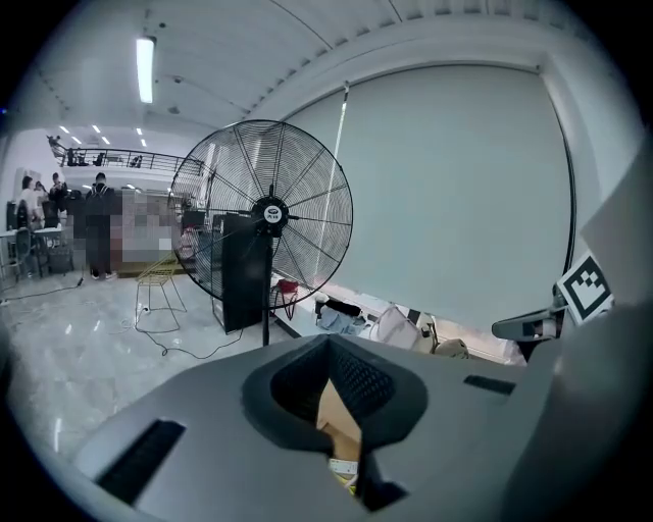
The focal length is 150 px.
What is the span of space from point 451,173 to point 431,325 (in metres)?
0.898

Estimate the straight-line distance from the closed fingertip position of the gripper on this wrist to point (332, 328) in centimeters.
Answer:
95.3

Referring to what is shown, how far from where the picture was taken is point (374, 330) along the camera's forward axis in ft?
3.135

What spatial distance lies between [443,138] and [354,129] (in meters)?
0.692

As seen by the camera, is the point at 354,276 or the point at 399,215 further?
the point at 354,276

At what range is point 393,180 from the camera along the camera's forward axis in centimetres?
90.4

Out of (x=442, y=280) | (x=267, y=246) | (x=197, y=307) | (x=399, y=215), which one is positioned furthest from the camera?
(x=197, y=307)

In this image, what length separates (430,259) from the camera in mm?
814

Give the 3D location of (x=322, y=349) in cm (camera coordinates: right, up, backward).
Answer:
(-0.1, -6.0, -9.6)

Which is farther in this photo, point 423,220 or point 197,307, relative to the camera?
point 197,307

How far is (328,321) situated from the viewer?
991 mm

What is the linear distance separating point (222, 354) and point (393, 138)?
6.755ft

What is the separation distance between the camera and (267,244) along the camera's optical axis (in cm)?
65.6

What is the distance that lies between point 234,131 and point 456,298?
1.353 m

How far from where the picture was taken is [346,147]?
109.1 centimetres

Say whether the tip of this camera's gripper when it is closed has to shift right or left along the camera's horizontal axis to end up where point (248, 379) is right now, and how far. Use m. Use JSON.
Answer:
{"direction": "left", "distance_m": 0.041}

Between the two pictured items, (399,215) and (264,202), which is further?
(399,215)

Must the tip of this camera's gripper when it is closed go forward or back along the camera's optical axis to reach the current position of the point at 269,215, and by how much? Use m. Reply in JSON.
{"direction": "forward", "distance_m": 0.449}

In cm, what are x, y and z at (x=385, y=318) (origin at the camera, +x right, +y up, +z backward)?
(38.8, -37.1, -91.3)

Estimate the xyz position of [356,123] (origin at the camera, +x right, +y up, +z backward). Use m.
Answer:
(0.265, 1.142, -1.008)

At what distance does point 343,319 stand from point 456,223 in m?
0.919

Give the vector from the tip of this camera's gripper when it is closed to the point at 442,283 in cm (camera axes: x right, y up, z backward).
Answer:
(68.9, -8.3, -66.6)

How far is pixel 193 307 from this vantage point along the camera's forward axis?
1.404 metres

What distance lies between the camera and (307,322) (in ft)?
3.939

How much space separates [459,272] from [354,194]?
876 mm

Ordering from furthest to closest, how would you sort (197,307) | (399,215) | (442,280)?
(197,307)
(399,215)
(442,280)

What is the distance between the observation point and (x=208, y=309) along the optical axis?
1.462 metres
